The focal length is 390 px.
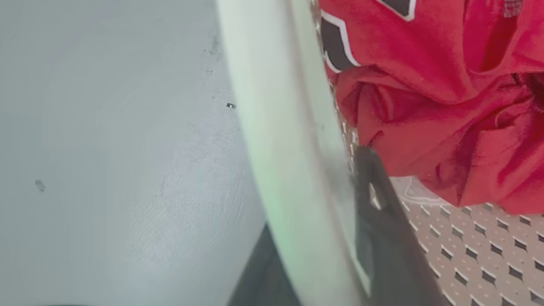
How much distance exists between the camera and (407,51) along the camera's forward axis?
17.2 centimetres

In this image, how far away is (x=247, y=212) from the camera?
0.49 meters

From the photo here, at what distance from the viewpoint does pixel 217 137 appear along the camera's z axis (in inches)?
18.61

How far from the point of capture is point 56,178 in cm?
50.5

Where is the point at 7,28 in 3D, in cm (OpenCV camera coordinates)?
(-28.8, -13.8, 47.6)

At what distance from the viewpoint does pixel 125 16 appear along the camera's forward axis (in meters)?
0.46

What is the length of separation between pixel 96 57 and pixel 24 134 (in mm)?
125

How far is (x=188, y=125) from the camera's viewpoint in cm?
47.4

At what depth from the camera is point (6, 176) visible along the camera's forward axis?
512 millimetres

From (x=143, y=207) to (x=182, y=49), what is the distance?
19.1 cm

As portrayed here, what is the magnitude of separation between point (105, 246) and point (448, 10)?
1.584 ft

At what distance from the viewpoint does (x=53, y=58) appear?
18.73 inches

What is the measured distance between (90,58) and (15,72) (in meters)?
0.09

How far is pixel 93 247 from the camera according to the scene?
52.0 cm

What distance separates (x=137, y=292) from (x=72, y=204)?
0.435ft

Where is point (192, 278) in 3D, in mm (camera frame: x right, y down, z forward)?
(-96, 155, 518)

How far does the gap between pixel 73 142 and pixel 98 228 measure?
0.346ft

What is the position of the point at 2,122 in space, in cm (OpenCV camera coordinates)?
(-30.3, -3.6, 49.8)
